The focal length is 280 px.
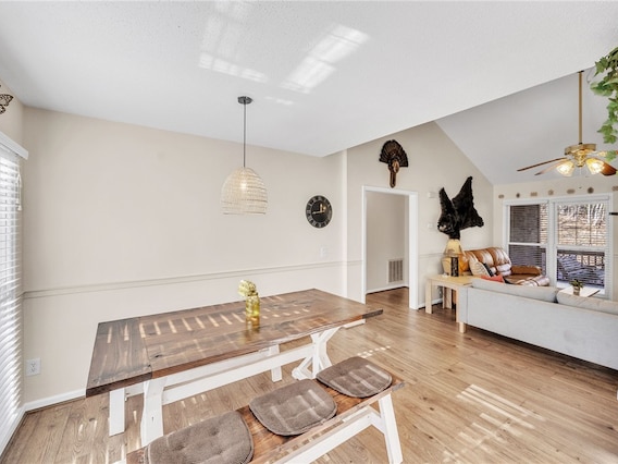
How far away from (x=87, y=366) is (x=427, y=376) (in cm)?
303

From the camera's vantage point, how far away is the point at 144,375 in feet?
4.14

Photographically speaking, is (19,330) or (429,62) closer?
(429,62)

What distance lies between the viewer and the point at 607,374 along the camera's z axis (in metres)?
2.53

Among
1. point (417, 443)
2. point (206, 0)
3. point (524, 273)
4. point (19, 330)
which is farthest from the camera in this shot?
point (524, 273)

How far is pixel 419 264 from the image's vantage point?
465cm

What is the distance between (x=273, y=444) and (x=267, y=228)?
2395 millimetres

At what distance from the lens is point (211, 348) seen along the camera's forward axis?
1529mm

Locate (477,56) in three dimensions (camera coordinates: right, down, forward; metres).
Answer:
(0.94, -0.98, 1.51)

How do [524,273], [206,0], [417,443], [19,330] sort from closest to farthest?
1. [206,0]
2. [417,443]
3. [19,330]
4. [524,273]

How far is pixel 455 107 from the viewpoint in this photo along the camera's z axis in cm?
218

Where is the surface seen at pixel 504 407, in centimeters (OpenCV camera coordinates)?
(151, 136, 209)

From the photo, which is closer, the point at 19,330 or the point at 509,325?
the point at 19,330

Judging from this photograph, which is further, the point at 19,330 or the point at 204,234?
the point at 204,234

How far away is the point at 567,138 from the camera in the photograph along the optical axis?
4098 mm

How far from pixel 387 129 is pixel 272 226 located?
1692 millimetres

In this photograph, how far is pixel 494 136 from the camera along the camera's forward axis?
467 cm

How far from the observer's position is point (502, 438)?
70.7 inches

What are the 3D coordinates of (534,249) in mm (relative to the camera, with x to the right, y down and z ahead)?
(4599, 367, 5495)

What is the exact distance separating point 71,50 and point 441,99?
2326 mm

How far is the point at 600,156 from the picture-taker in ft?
8.84

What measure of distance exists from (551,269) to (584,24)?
218 inches

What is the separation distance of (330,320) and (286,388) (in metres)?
0.51
